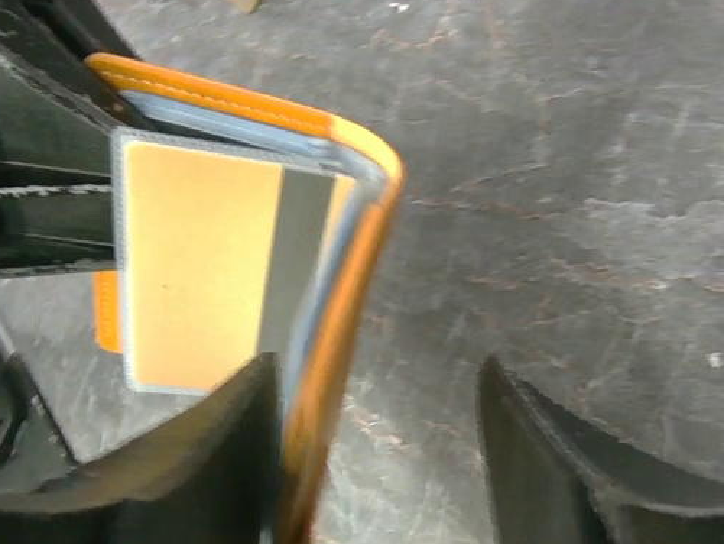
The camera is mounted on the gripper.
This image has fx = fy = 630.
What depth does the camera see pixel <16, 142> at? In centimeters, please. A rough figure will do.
15 cm
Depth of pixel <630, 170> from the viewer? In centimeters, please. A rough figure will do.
19 cm
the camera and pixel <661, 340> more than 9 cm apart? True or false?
True
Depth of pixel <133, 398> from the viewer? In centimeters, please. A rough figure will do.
33 cm
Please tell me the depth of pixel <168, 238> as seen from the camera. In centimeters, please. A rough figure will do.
16 cm
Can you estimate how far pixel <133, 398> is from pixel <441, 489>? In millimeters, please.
192 mm
